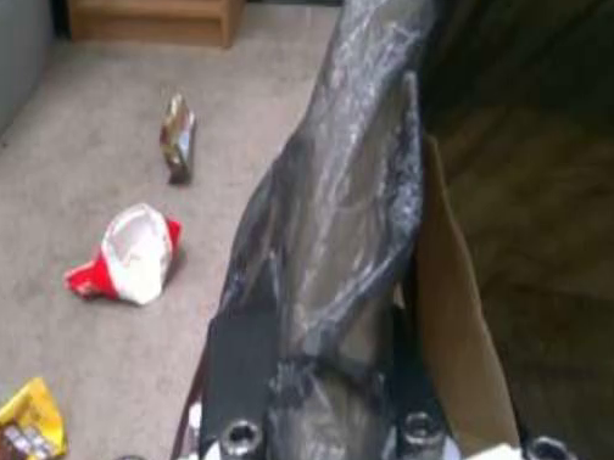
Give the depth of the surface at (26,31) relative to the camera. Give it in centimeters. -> roughly 107.5cm
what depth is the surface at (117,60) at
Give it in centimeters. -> roughly 124.5cm
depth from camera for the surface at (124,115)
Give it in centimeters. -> roughly 107.9cm
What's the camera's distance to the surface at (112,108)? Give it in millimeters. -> roughly 1092mm
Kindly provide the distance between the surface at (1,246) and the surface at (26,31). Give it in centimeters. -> roughly 41.9cm
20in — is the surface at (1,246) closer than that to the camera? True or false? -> false
